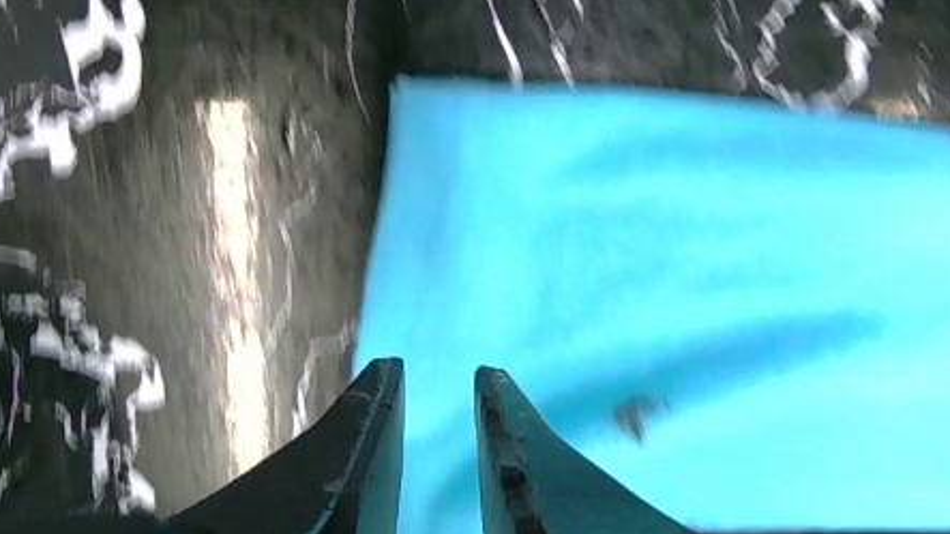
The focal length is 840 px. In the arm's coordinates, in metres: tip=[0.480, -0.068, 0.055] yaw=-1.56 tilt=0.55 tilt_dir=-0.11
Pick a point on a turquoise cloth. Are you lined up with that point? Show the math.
Turquoise cloth: pixel (863, 320)
Going straight down, the gripper lands at: (427, 308)
Error right in the picture ≈ 0.099 m
Error up in the picture ≈ -0.003 m
Picture right, in the arm's axes = (cos(yaw), sin(yaw)) = (cos(-1.56), sin(-1.56)) = (0.011, -1.000)
Picture up, in the arm's axes = (-sin(yaw), cos(yaw)) = (1.000, 0.011)
Move = error right * picture right + error up * picture up = 0.099 * (0.011, -1.000) + (-0.003) * (1.000, 0.011) = (-0.002, -0.099) m
New position = tip + move = (0.480, -0.068) + (-0.002, -0.099) = (0.478, -0.167) m
Length of the move = sqrt((-0.002)^2 + (-0.099)^2) = 0.099 m
Lined up (within 0.02 m)? 0.099 >= 0.02, so no
